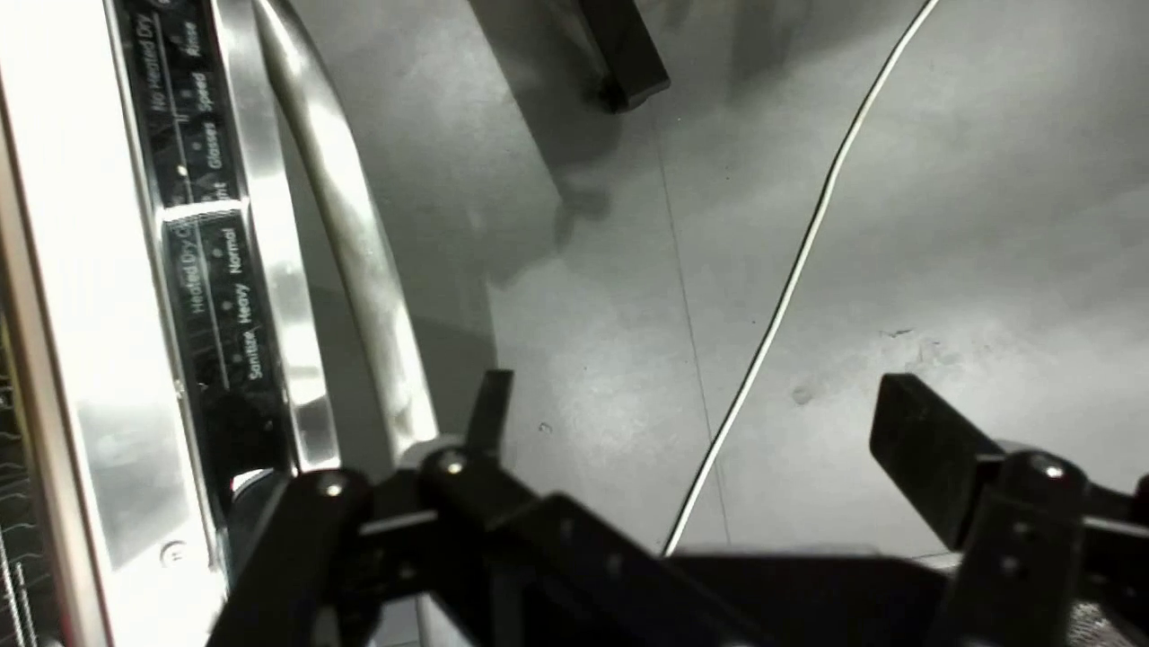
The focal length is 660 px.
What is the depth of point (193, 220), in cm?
23.0
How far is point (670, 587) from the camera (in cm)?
7.9
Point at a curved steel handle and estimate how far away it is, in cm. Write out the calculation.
Location: (355, 233)
Edges: (325, 233), (379, 216)
Apparent span = sqrt((379 - 325)**2 + (233 - 216)**2) = 57 px
Actual span ~ 2.5 cm
Distance from the camera = focal length * actual span / apparent span = 660 * 2.5 / 57 = 28.9 cm
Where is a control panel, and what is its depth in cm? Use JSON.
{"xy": [211, 297], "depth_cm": 23.3}
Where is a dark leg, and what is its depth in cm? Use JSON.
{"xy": [627, 54], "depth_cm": 84.1}
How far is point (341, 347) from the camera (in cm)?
92.2
